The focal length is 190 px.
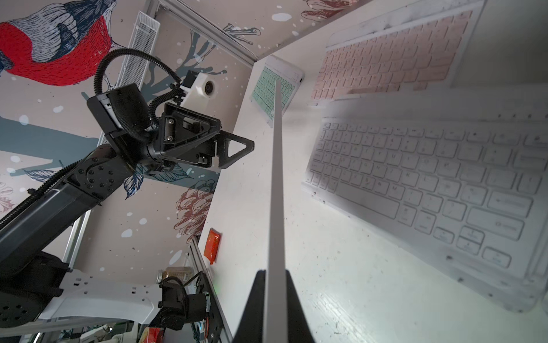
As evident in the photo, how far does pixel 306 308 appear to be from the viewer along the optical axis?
0.32 metres

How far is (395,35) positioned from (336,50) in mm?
120

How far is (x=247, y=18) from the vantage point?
1.958ft

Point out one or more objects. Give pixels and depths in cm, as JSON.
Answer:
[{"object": "mint green keypad", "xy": [264, 84], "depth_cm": 62.0}, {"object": "red packet", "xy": [213, 245], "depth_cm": 62.3}]

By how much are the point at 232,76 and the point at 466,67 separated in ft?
2.38

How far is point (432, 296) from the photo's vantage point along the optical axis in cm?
20.2

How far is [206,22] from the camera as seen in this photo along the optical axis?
67.0 centimetres

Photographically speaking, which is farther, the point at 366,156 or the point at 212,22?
the point at 212,22

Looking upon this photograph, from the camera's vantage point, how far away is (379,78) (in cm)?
30.4

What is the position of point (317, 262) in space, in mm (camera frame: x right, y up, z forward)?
(70, -138, 321)

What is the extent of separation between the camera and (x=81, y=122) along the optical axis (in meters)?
0.58

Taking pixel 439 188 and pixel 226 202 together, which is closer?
pixel 439 188

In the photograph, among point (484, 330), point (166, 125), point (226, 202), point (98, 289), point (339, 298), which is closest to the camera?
point (484, 330)

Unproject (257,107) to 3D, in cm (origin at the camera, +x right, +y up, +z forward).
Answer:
(-5.5, 19.5, 63.3)

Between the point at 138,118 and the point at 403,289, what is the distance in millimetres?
409

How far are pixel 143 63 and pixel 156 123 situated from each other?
43.2 centimetres

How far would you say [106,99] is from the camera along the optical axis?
0.897ft

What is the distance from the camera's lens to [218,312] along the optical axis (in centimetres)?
51.6
